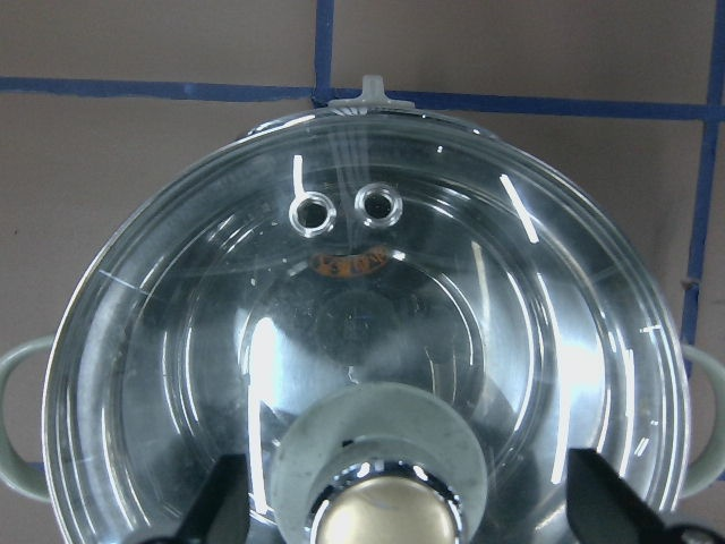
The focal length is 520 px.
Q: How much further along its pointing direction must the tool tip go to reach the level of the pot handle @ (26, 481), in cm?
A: 4.5cm more.
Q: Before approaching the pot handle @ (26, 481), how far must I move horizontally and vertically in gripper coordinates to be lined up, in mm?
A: You'd move 146mm to the left and 28mm down.
